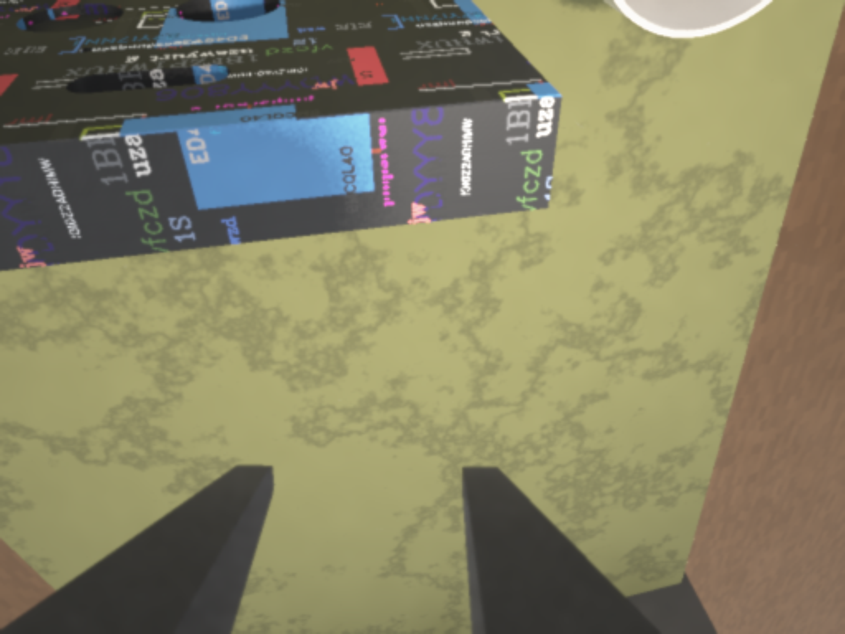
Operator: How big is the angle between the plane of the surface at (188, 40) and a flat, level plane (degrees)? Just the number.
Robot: 90
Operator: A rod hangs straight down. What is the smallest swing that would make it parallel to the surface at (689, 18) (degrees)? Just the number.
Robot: 1
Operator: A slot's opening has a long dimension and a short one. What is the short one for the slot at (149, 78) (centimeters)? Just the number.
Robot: 1.8
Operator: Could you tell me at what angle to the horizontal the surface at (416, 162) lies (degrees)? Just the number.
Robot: 0
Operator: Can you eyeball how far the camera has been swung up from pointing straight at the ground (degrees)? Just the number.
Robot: 41
